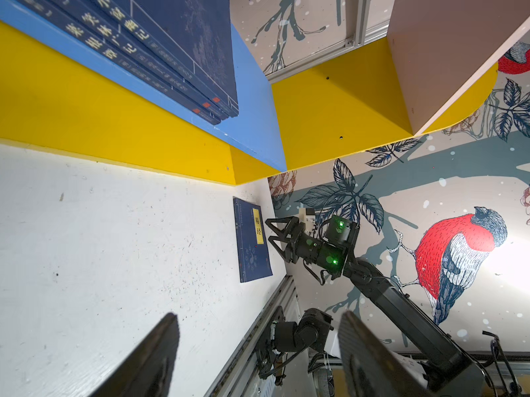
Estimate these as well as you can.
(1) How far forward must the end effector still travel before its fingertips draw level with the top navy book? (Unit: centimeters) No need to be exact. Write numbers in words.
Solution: twelve centimetres
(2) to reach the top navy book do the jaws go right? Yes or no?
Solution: no
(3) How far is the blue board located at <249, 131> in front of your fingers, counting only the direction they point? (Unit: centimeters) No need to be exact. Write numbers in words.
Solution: twenty-seven centimetres
